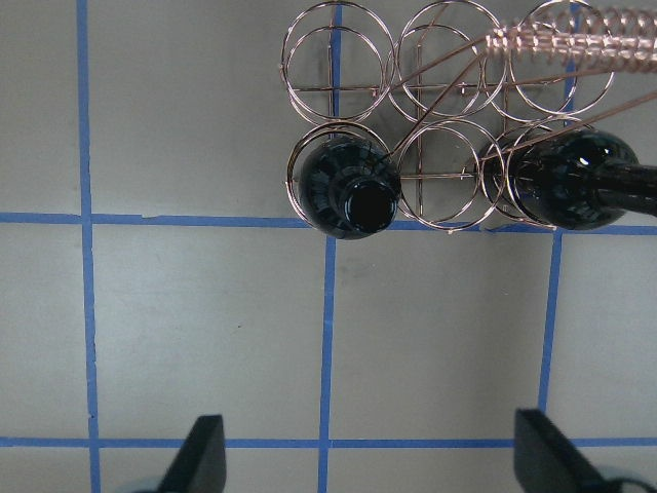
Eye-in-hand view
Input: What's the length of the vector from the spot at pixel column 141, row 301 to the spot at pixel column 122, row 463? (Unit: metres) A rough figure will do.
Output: About 0.18m.
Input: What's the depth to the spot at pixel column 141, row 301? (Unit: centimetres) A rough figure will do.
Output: About 48cm.
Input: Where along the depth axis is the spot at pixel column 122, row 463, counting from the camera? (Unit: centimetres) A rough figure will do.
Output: About 51cm.
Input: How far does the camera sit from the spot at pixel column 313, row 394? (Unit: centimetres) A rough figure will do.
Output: About 50cm.
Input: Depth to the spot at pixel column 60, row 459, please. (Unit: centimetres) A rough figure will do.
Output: About 50cm.
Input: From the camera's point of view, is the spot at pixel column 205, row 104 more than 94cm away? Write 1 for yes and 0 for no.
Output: 0
